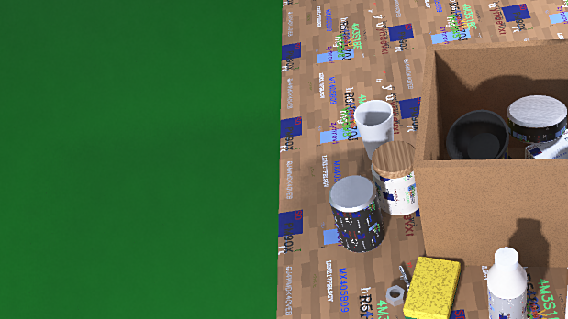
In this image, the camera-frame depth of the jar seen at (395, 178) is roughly 46 in.
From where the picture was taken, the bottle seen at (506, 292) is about 38 in away.
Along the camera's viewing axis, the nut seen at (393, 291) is 44 in out.
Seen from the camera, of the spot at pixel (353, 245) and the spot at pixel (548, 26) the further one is the spot at pixel (548, 26).
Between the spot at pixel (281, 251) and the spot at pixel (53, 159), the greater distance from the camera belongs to the spot at pixel (53, 159).
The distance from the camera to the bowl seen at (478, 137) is 43 in.
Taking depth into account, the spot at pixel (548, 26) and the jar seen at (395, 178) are 22 in apart.
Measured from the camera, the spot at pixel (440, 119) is 49 in away.
